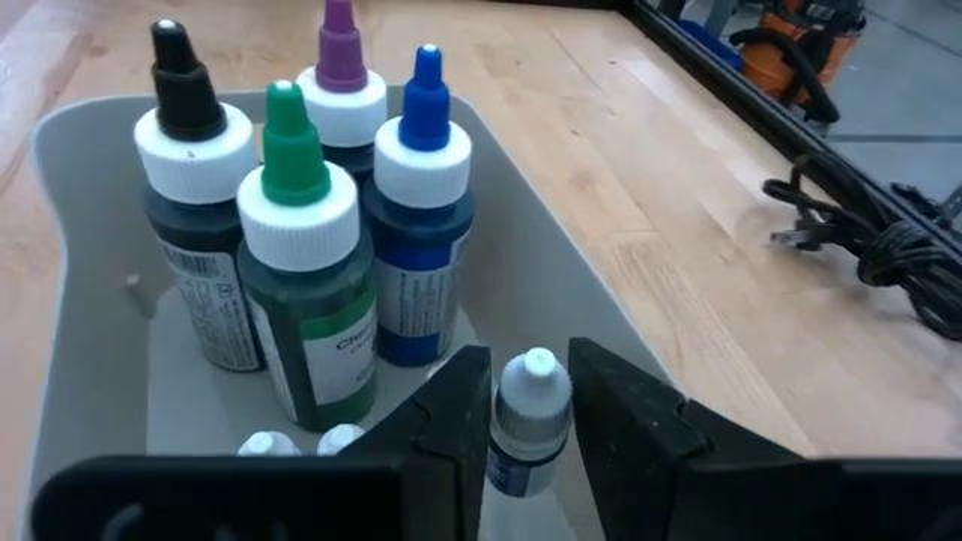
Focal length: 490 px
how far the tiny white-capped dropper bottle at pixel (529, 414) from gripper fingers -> 2.0 cm
